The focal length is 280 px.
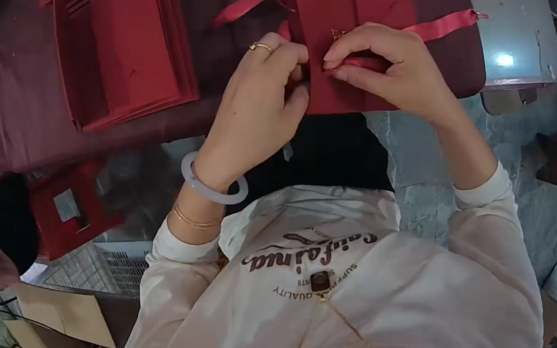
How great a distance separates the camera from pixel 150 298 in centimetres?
25.4

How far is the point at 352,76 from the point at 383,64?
31mm

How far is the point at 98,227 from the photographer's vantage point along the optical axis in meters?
1.222

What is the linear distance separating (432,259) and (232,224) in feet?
1.163

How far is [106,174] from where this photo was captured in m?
1.114

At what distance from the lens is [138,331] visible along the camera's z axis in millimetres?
217

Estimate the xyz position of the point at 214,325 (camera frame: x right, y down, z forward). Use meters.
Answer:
(-0.053, 0.134, 0.213)

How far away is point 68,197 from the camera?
1.155 meters

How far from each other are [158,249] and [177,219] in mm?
70

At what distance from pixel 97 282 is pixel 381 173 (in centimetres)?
157.6

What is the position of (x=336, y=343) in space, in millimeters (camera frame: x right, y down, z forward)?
(47, 130, 181)

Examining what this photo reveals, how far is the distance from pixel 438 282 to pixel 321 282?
111 mm

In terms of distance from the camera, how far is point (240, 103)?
0.663 ft

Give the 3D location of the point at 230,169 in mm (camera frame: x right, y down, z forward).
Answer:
(-38, -4, 220)

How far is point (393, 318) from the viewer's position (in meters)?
0.187

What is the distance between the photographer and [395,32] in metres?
0.190

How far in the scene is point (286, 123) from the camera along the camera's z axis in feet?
0.735

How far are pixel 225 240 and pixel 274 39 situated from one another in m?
0.387

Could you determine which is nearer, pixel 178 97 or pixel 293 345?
pixel 293 345
